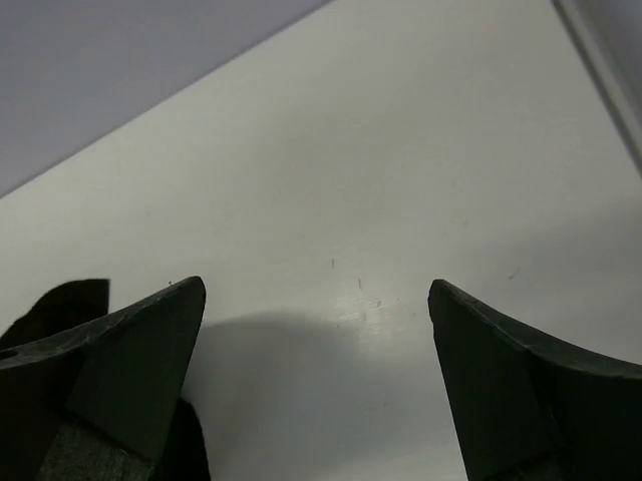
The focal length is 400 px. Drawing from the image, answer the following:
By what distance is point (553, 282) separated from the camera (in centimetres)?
34.3

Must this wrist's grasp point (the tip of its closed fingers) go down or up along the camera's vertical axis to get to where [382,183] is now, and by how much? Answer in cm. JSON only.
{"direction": "up", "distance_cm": 7.5}

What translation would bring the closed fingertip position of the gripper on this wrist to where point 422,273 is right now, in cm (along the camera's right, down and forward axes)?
(9.6, 1.5, 23.5)

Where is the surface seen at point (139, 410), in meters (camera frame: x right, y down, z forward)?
(-0.049, 0.045, 0.101)

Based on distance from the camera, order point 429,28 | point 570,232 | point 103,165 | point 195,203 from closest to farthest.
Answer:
1. point 570,232
2. point 429,28
3. point 195,203
4. point 103,165

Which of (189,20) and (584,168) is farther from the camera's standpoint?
(189,20)

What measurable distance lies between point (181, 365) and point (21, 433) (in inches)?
2.62

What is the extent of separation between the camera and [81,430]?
3.07 inches

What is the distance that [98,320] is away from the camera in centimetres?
10.1

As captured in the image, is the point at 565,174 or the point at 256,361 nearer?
the point at 565,174

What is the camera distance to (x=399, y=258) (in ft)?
1.29

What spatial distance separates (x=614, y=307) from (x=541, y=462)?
31.9cm

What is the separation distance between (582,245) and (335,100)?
28.3 centimetres

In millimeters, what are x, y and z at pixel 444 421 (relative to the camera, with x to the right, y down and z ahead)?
(107, 171, 364)

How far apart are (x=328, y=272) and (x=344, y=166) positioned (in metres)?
0.11

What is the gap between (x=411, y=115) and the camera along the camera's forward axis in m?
0.40

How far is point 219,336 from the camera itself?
460mm

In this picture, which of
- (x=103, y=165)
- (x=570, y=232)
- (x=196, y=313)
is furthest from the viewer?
(x=103, y=165)

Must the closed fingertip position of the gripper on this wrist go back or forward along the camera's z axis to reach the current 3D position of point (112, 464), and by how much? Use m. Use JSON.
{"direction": "back", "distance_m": 0.059}

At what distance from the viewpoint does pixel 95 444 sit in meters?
0.08

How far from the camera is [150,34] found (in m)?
0.44

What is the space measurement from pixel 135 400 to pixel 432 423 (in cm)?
33.4

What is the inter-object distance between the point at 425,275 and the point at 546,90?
8.02 inches

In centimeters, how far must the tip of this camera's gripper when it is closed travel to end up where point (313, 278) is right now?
27.5

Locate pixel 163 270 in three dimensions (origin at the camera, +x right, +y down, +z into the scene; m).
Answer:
(-0.212, 0.041, 0.499)

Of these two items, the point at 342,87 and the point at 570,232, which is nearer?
the point at 570,232

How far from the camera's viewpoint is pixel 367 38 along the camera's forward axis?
16.96 inches
